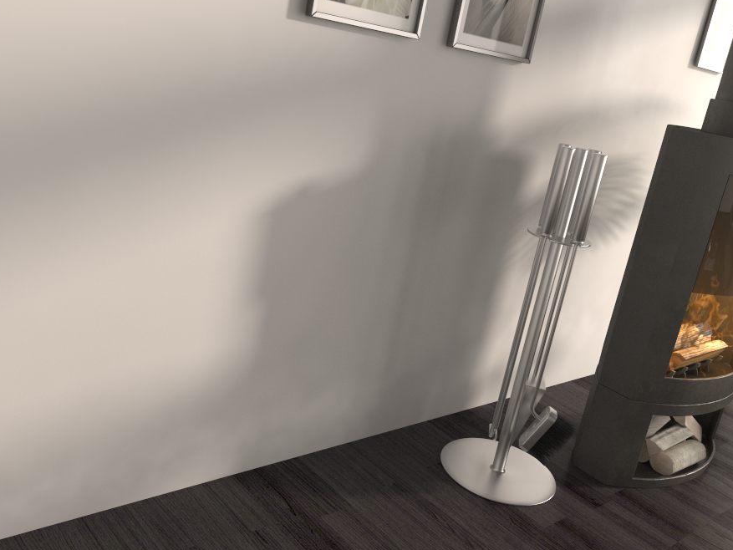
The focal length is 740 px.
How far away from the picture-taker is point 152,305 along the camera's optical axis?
187 centimetres

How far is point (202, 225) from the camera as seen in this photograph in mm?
1883

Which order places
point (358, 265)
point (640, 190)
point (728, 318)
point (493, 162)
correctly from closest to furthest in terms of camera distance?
point (358, 265) → point (493, 162) → point (728, 318) → point (640, 190)

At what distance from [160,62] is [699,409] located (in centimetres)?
212

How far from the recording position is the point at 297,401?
2.33 m

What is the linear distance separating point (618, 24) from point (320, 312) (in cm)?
160

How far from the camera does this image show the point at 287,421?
7.66ft

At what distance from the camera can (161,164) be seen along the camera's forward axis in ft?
5.74

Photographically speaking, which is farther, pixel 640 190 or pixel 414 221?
pixel 640 190

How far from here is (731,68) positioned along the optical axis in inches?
97.9

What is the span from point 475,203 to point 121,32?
137 cm

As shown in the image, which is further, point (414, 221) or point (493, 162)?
point (493, 162)

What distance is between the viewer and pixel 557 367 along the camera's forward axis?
335 centimetres

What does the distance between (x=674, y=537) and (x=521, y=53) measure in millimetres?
1636

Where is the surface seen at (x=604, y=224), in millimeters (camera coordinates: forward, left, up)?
(3197, -1028, 219)

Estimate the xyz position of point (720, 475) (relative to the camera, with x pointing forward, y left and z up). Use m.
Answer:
(2.86, -1.35, -0.76)

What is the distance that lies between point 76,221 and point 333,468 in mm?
1178

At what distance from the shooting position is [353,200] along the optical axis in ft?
7.19

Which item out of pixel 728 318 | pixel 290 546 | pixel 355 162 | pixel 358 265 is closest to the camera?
pixel 290 546

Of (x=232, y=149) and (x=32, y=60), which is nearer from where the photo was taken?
(x=32, y=60)

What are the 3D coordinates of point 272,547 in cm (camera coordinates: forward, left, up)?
(198, 25, -72)

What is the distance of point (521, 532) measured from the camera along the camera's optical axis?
226cm

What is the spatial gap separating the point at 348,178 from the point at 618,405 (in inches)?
48.7
